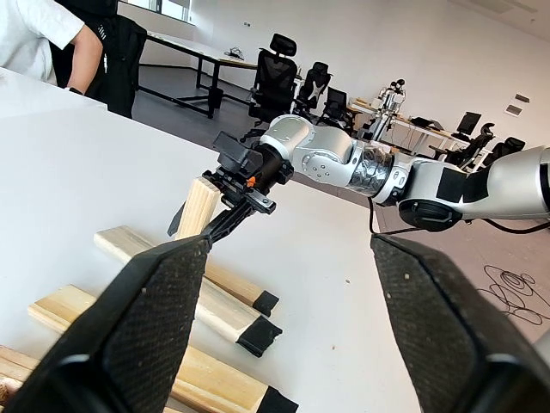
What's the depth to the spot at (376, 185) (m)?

Approximately 0.316m.

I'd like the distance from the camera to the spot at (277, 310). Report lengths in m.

Approximately 0.321m.

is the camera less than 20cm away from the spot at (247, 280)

No.

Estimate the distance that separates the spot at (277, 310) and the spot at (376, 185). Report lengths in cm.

Approximately 19.5cm.

